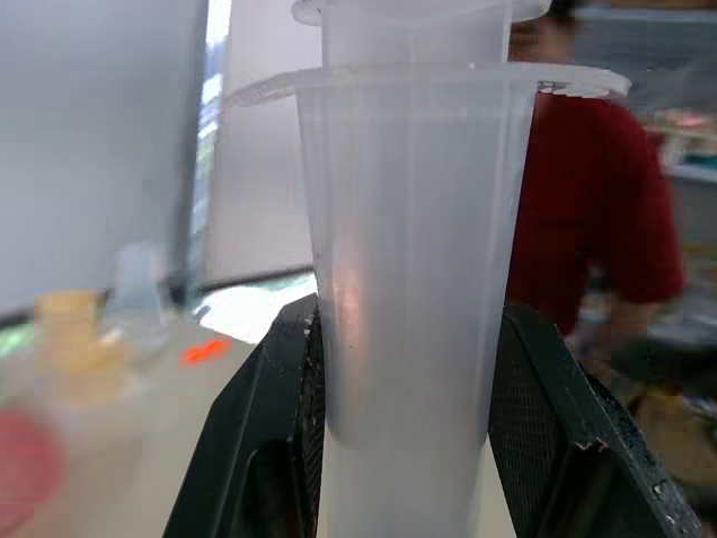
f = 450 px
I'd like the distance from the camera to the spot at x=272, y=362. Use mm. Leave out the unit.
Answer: 70
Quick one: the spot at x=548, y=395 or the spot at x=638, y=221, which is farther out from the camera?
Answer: spot at x=638, y=221
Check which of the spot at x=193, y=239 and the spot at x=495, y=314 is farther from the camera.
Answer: spot at x=193, y=239
